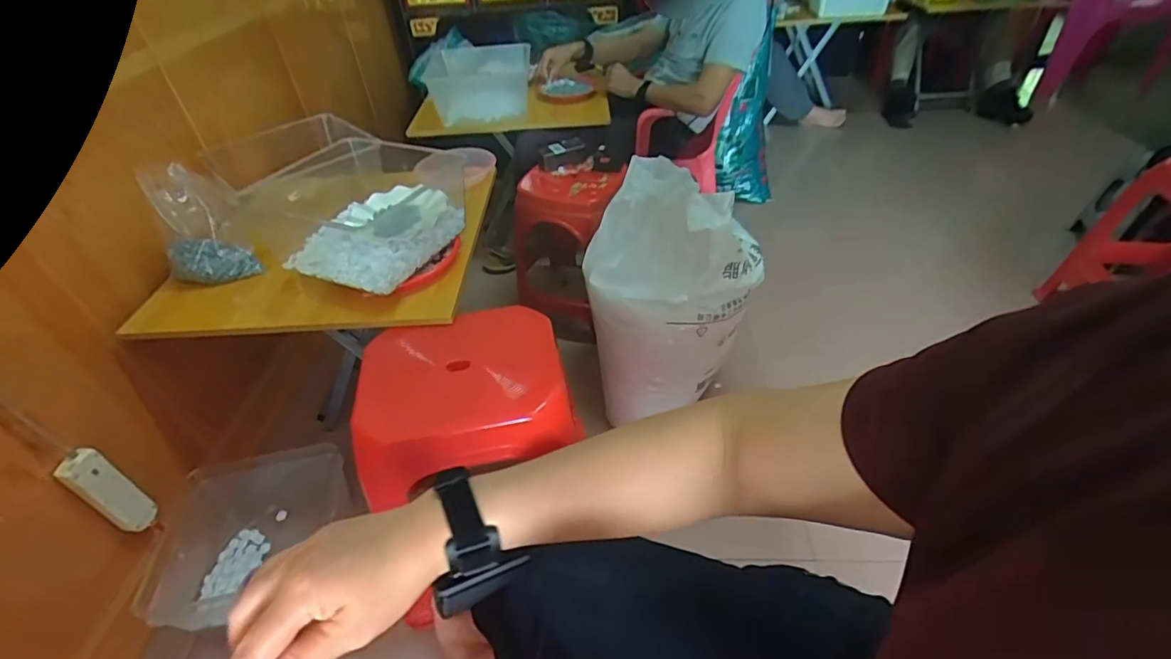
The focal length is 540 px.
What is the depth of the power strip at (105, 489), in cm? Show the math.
Edges: (66, 455), (152, 525)
Real span ≈ 19.5 cm
Span in pixels = √((152 - 66)² + (525 - 455)²) = 111 px
Distance = focal length × real span / span in pixels = 540 × 19.5 / 111 = 94.9 cm
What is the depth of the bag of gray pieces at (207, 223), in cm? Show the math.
Edges: (172, 162), (218, 284)
Real span ≈ 24.5 cm
Span in pixels = √((218 - 172)² + (284 - 162)²) = 130 px
Distance = focal length × real span / span in pixels = 540 × 24.5 / 130 = 101.8 cm
